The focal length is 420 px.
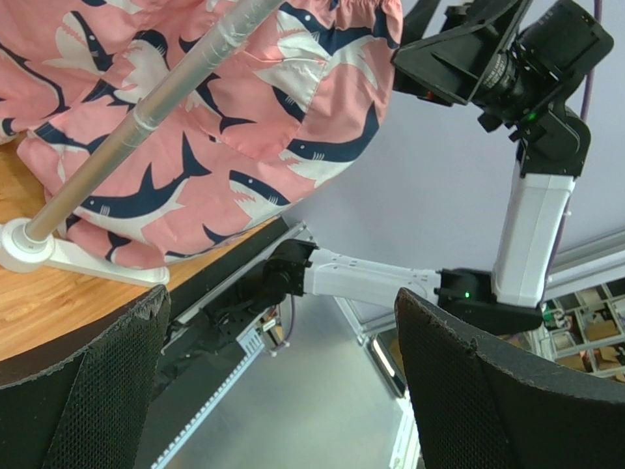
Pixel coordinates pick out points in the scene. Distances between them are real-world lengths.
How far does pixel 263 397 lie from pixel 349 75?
511 mm

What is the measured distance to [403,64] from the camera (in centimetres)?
35.9

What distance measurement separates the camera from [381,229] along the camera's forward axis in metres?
0.930

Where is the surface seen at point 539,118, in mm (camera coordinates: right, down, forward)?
(229, -118, 444)

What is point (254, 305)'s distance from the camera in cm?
69.8

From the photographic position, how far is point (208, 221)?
0.450 m

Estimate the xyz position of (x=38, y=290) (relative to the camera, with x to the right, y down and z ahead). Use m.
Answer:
(-0.314, 0.064, 0.458)

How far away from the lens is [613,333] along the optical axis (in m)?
4.558

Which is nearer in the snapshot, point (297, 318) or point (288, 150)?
point (288, 150)

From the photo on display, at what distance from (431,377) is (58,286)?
0.498 meters

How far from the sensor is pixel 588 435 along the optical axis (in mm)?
56

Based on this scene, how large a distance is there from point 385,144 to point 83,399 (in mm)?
830

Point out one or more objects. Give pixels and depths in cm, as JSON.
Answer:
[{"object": "shorts", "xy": [233, 127], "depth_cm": 42.0}]

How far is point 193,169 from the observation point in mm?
449

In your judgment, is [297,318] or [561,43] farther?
[297,318]

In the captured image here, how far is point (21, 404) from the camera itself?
6.0 cm

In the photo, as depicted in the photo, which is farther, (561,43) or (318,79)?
(561,43)

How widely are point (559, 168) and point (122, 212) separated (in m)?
0.477
